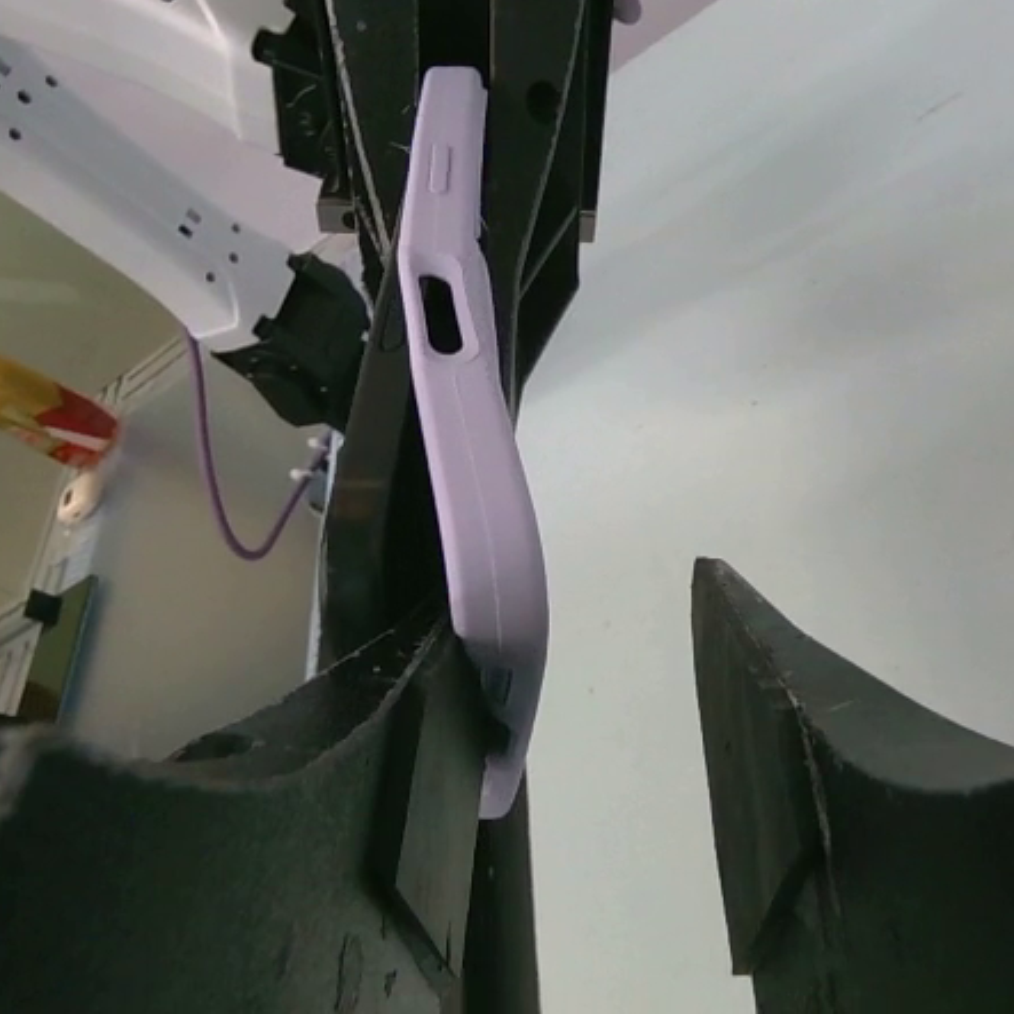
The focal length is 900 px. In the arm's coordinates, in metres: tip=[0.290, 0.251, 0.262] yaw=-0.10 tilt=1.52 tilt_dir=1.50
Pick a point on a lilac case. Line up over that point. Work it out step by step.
Lilac case: at (484, 500)
Going straight down, the gripper lands at: (595, 571)
Gap right in the image ≈ 0.006 m, after correcting for the viewing angle (in raw pixels, the point is left of the landing spot)
Gap up in the image ≈ -0.008 m, after correcting for the viewing angle (in raw pixels, the point is above the landing spot)
Image right, in the arm's axes = (cos(yaw), sin(yaw)) = (cos(-0.10), sin(-0.10)) = (0.995, -0.100)
Image up, in the arm's axes = (-sin(yaw), cos(yaw)) = (0.100, 0.995)
Move = gap right × image right + gap up × image up = 0.006 × (0.995, -0.100) + (-0.008) × (0.100, 0.995) = (0.005, -0.009) m
New position = tip + move = (0.290, 0.251) + (0.005, -0.009) = (0.295, 0.242) m
Length of the move = √(0.005² + (-0.009)²) = 0.010 m
Lined up before moving (within 0.02 m)? 0.010 < 0.02, so yes
